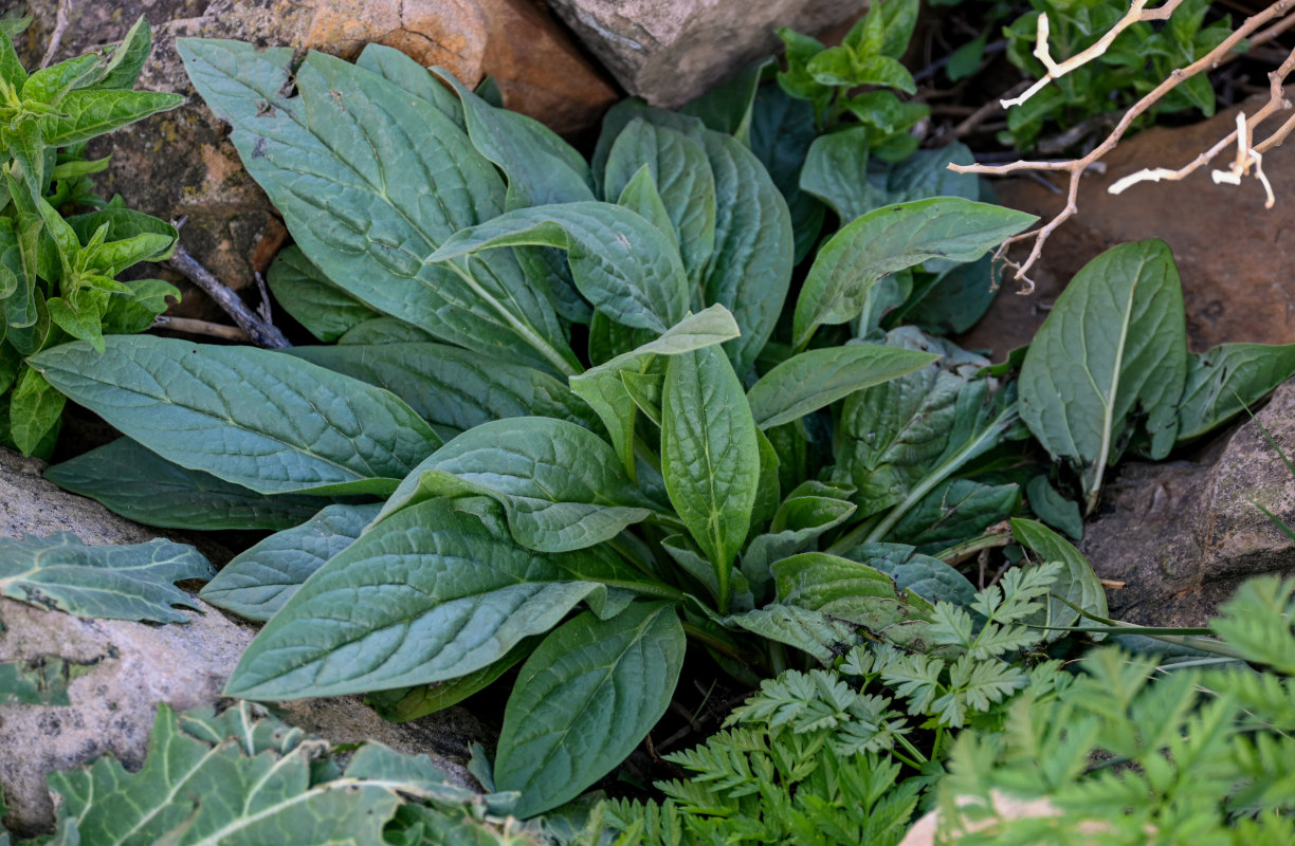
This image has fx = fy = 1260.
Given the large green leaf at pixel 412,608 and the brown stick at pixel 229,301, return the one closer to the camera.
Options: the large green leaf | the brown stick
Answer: the large green leaf
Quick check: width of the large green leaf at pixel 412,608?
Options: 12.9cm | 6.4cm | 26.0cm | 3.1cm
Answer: 6.4cm
